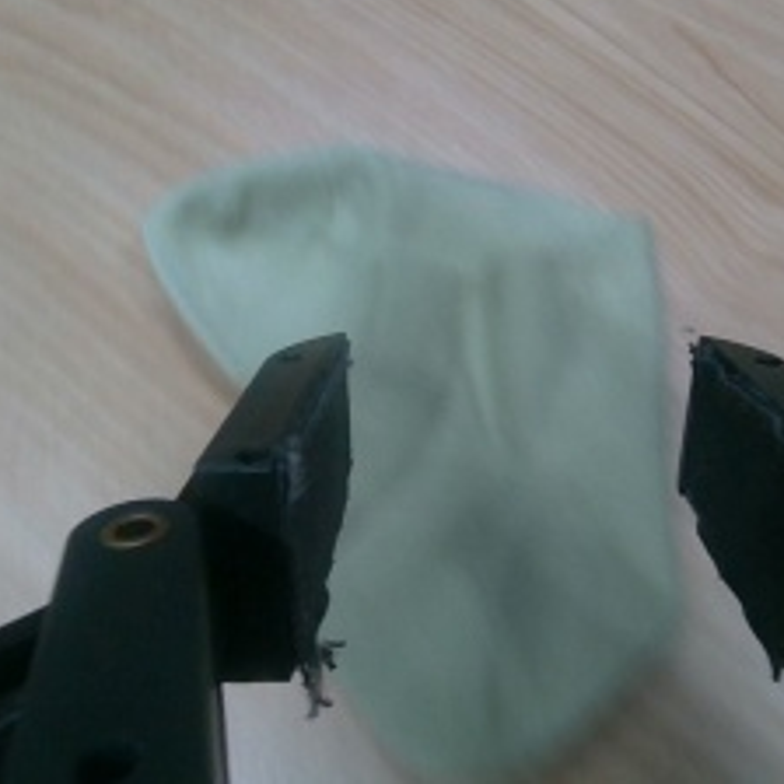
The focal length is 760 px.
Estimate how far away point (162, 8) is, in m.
0.20
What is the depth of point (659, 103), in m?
0.19
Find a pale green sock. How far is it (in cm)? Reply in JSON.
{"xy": [502, 579], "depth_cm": 14.3}
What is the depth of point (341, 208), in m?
0.18
